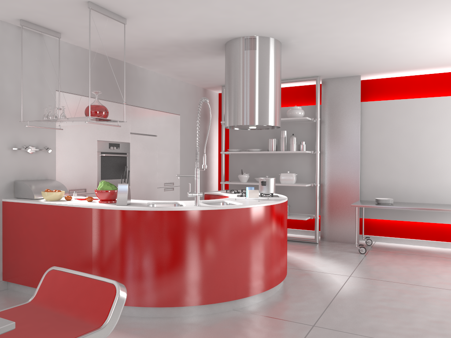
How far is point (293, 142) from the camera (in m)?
6.03
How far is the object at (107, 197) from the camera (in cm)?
349.1
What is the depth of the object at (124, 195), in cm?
332.0
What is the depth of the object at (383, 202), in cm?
548.6
